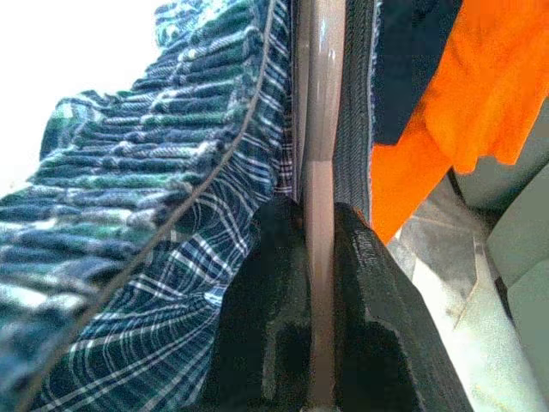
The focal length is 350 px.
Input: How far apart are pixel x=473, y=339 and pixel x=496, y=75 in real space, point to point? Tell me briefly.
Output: roughly 68.0 cm
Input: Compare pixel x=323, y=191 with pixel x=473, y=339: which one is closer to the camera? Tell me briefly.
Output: The closer one is pixel x=323, y=191.
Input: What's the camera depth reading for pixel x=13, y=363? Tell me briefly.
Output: 6.9 cm.
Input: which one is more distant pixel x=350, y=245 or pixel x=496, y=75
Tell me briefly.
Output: Pixel x=496, y=75.
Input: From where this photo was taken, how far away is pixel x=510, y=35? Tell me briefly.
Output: The camera is 44.8 cm from pixel x=510, y=35.
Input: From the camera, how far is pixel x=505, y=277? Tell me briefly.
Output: Its depth is about 87.7 cm.
